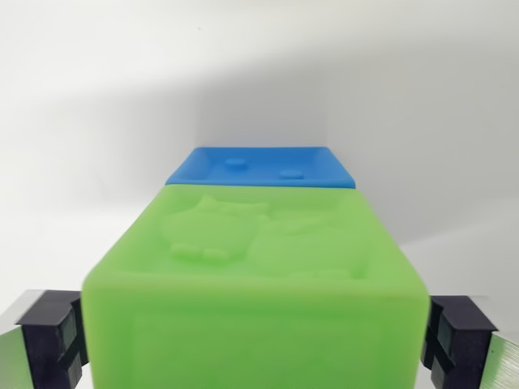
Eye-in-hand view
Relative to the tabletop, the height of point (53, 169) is 0.0cm.
